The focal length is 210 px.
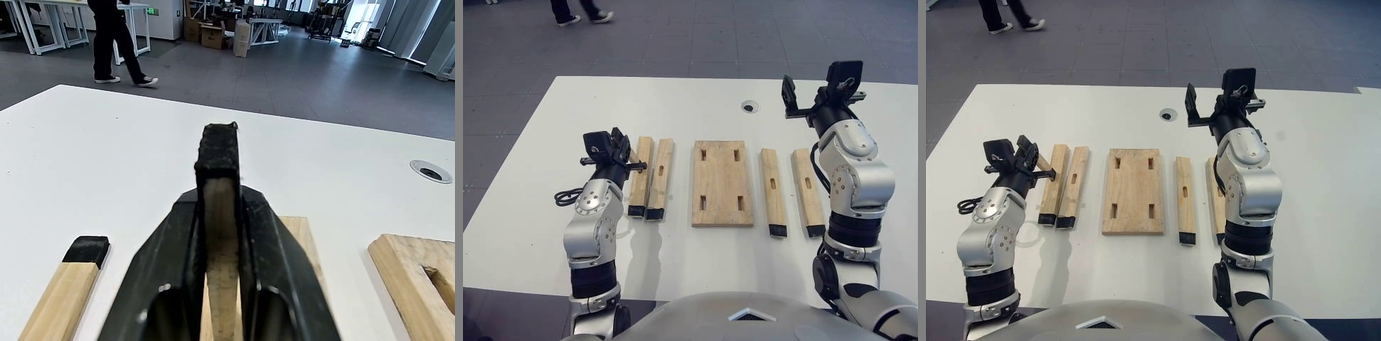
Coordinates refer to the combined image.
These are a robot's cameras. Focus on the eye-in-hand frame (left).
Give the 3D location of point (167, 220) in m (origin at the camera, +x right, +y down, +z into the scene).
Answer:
(-0.020, 0.013, 0.071)

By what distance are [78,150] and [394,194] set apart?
439 mm

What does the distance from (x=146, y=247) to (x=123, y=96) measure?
475 millimetres

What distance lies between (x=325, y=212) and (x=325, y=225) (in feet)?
0.07

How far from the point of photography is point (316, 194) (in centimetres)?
27.9

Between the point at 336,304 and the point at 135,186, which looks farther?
the point at 135,186

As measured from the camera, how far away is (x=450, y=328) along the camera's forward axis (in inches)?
5.67

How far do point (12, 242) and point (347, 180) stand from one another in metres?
0.38

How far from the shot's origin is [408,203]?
28.5 cm

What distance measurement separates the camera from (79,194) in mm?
237

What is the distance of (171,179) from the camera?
27.3 cm

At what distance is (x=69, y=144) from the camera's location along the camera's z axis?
0.31 metres

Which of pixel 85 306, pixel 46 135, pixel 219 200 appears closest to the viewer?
pixel 219 200

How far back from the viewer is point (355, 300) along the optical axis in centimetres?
18.1

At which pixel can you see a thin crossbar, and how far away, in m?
(219, 227), 0.072 m

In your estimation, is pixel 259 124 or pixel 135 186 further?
pixel 259 124

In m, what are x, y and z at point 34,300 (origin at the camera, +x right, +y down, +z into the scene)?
(-0.141, 0.088, 0.156)

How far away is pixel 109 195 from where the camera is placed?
242 mm
